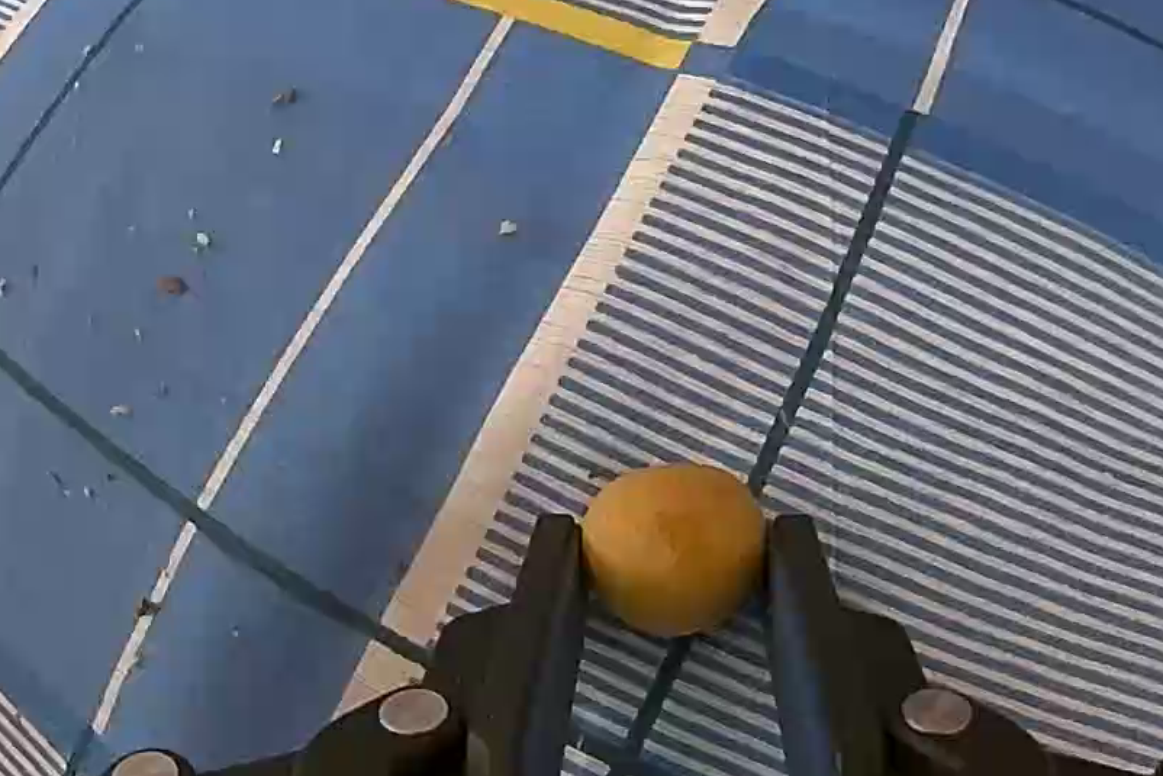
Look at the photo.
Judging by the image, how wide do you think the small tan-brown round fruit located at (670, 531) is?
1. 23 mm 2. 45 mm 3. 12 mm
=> 1
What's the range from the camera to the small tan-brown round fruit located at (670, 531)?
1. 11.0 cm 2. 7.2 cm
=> 1
